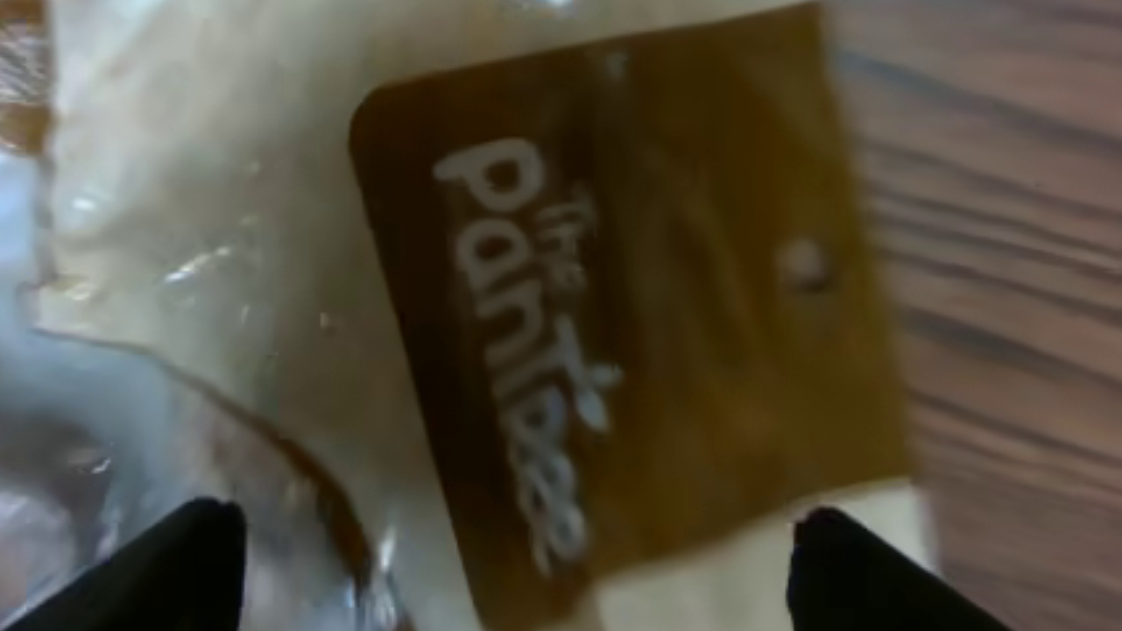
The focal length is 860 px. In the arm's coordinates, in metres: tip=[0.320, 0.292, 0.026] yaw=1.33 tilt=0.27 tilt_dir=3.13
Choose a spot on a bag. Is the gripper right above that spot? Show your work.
Bag: at (558, 109)
Spot straight below the gripper: (535, 447)
Error right in the image ≈ 0.003 m
Error up in the image ≈ 0.048 m
Image right, in the arm's axes = (cos(yaw), sin(yaw)) = (cos(1.33), sin(1.33)) = (0.238, 0.971)
Image up, in the arm's axes = (-sin(yaw), cos(yaw)) = (-0.971, 0.238)
Move = error right * image right + error up * image up = 0.003 * (0.238, 0.971) + 0.048 * (-0.971, 0.238) = (-0.046, 0.014) m
Target = tip + move = (0.320, 0.292) + (-0.046, 0.014) = (0.274, 0.306) m
Distance to move = sqrt((-0.046)^2 + 0.014^2) = 0.048 m
Lined up (within 0.02 m)? 0.048 >= 0.02, so no
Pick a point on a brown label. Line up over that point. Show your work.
Brown label: at (608, 293)
Spot straight below the gripper: (535, 447)
Error right in the image ≈ 0.010 m
Error up in the image ≈ 0.023 m
Image right, in the arm's axes = (cos(yaw), sin(yaw)) = (cos(1.33), sin(1.33)) = (0.238, 0.971)
Image up, in the arm's axes = (-sin(yaw), cos(yaw)) = (-0.971, 0.238)
Move = error right * image right + error up * image up = 0.010 * (0.238, 0.971) + 0.023 * (-0.971, 0.238) = (-0.020, 0.015) m
Target = tip + move = (0.320, 0.292) + (-0.020, 0.015) = (0.300, 0.307) m
Distance to move = sqrt((-0.020)^2 + 0.015^2) = 0.025 m
Already lined up (within 0.02 m)? 0.025 >= 0.02, so no
